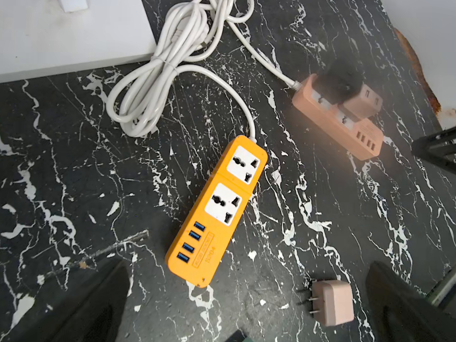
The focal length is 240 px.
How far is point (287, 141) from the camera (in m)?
0.358
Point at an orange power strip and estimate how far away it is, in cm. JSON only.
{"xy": [216, 210], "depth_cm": 26.3}
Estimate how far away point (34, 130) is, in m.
0.244
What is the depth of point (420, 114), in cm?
50.1
